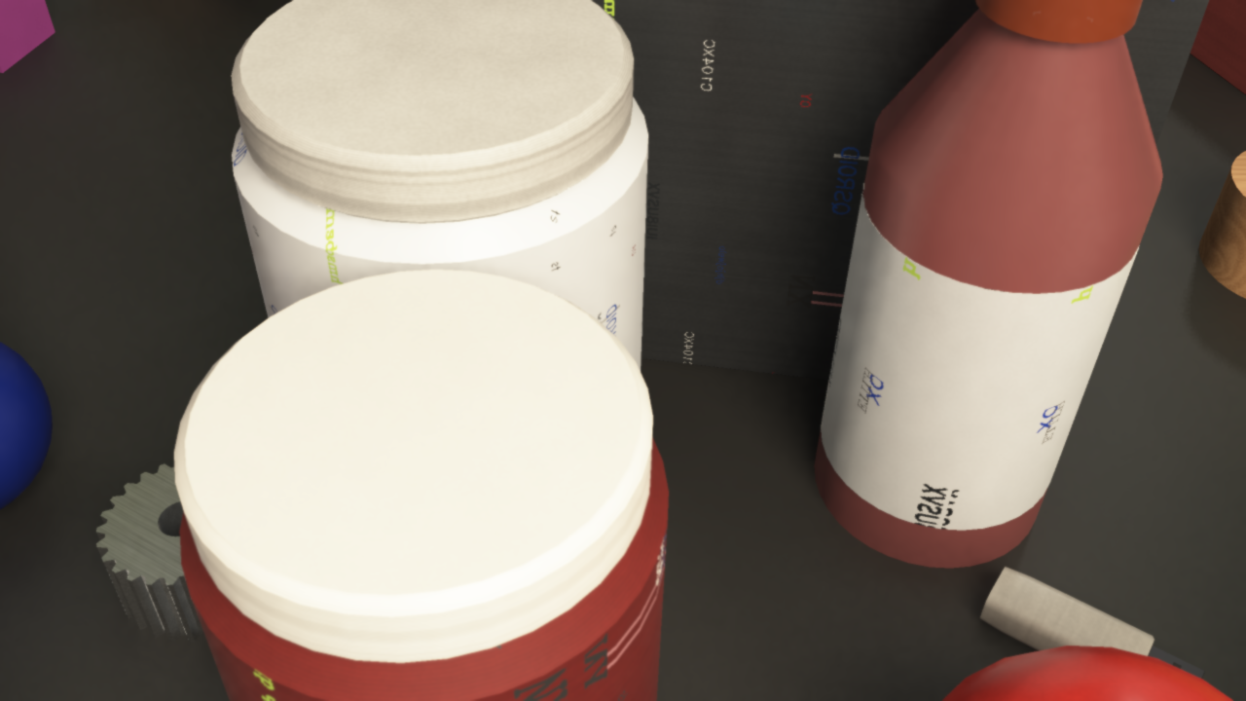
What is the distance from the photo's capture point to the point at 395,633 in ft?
0.551

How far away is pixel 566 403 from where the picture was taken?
19.2 centimetres

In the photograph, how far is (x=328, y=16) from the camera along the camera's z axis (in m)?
0.254

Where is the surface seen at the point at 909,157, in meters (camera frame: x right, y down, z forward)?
(0.057, -0.039, 0.245)

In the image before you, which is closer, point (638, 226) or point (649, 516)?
point (649, 516)

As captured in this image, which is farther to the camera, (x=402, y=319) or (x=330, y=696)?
(x=402, y=319)

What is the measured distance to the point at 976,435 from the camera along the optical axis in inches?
10.75

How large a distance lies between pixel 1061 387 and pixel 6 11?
0.411 metres

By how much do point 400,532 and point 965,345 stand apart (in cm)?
13.5

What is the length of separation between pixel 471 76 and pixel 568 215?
0.033 meters

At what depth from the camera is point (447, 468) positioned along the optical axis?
0.598 feet

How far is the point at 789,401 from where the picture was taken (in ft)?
1.141

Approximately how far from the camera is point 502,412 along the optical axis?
191mm

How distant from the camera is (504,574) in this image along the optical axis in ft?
0.552

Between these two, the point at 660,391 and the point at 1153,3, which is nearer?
the point at 1153,3

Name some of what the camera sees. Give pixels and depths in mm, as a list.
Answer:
- jar [426, 499]: 178 mm

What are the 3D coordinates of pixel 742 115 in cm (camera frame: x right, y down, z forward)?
(2.9, -5.7, 29.9)

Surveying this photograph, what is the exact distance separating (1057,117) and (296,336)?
0.144m
